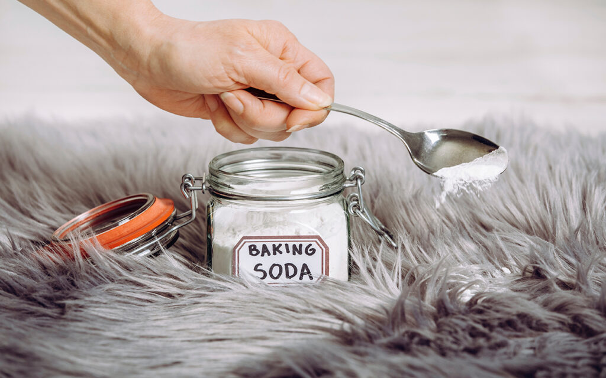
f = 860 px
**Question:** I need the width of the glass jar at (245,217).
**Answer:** To fit around the glass jar at (245,217), the fingers should spread 8.1 cm.

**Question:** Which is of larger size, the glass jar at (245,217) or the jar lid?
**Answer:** In the comparison of the glass jar at (245,217) and the jar lid, the larger is the glass jar.

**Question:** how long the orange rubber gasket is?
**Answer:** The length of the orange rubber gasket is about 7.7 cm.

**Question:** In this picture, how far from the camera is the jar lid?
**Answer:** The distance between the camera and the jar lid comes out to 56.3 cm.

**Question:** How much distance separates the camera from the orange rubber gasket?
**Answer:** The orange rubber gasket appears at a camera distance of 56.4 cm.

